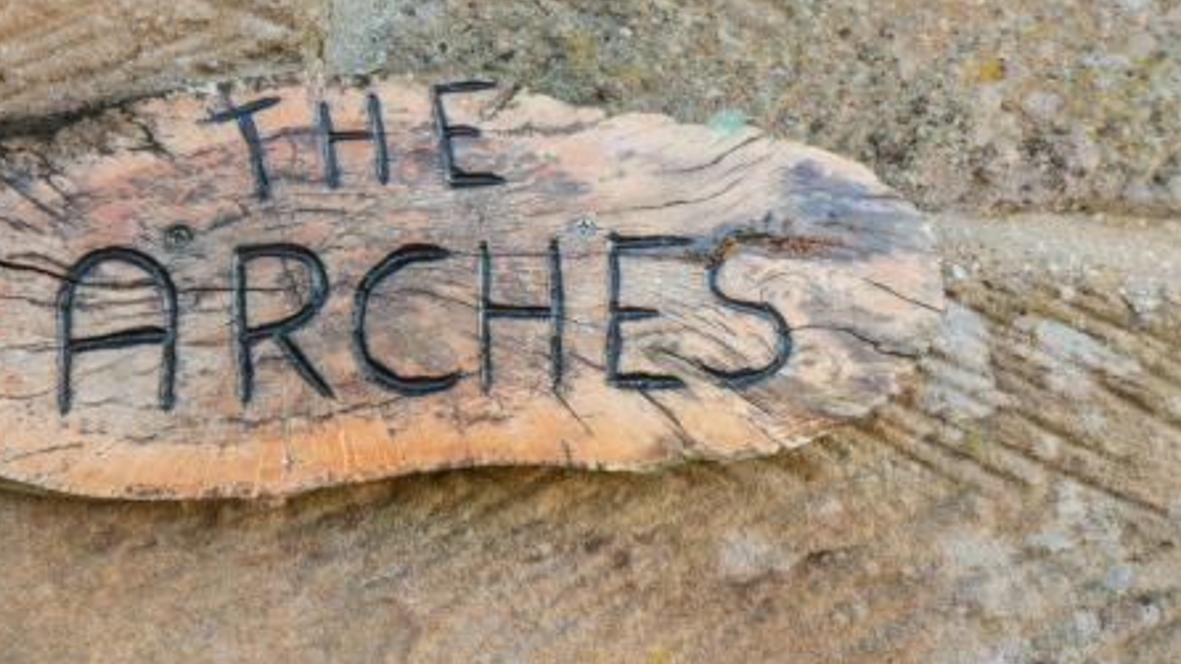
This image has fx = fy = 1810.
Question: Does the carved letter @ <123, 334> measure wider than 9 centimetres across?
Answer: no

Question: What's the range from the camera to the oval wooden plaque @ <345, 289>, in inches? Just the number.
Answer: 28.0

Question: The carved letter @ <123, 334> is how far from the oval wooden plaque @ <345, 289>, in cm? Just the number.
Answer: 8.9

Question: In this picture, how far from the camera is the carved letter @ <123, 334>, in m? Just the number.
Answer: 0.704

